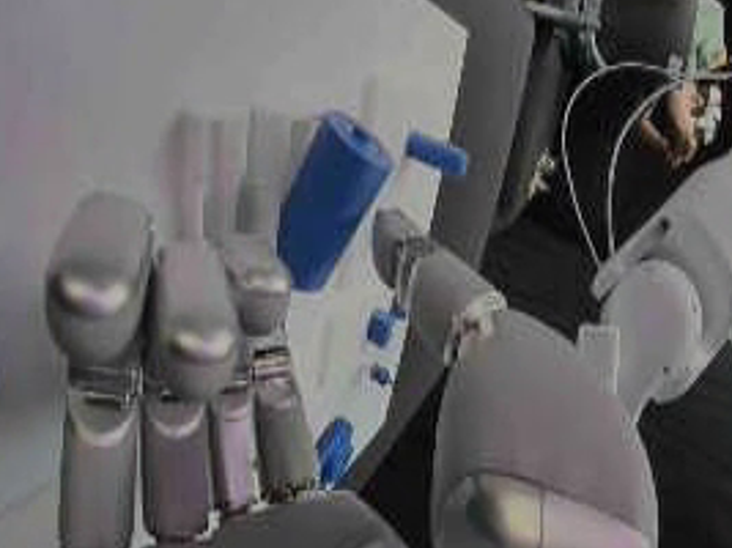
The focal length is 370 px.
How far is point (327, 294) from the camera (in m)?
0.229
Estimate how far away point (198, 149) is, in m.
0.128
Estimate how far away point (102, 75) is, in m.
0.092
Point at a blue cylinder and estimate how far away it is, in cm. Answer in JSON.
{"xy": [341, 173], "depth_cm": 14.8}
